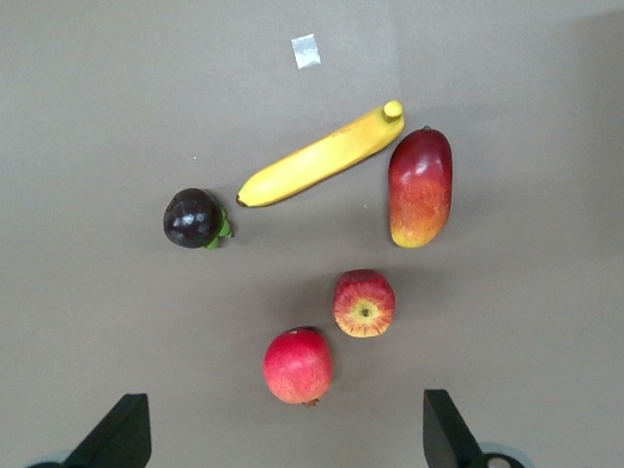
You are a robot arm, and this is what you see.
From the camera's view, can you rule out the red pomegranate being to the left of the dark-red mango? Answer: no
Imagine a barrier running down the left edge of the frame. Which would be nearer to it sideways, the yellow banana-like fruit at (321, 157) or the dark purple round fruit at (193, 218)? Answer: the dark purple round fruit
If the camera panned right, would the dark purple round fruit at (193, 218)'s distance from the centre of the view grow? Answer: yes
Pulling the dark-red mango to centre it in the picture: is the trailing edge its left or right side? Answer: right
